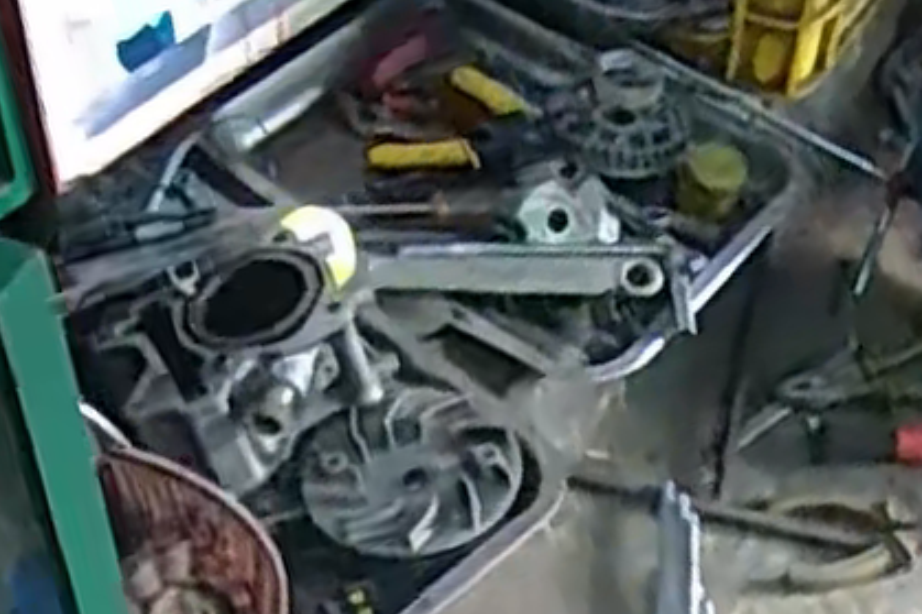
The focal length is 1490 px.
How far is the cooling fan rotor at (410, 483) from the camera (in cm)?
76.1
